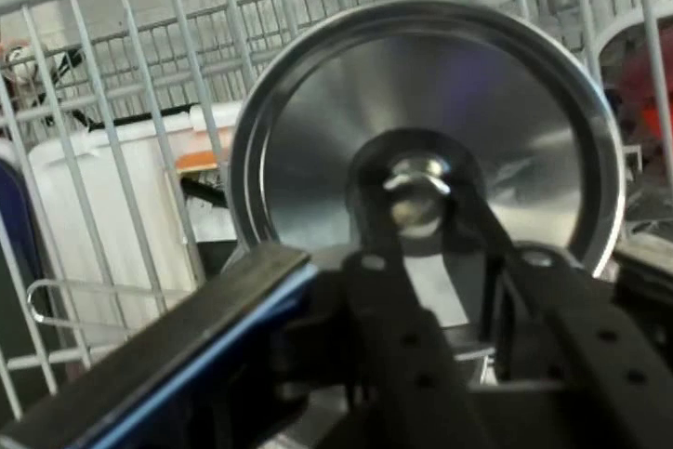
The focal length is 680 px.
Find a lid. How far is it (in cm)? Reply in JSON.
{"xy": [411, 66], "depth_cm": 17.9}
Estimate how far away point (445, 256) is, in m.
0.164
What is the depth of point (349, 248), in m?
0.186
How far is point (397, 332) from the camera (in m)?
0.099
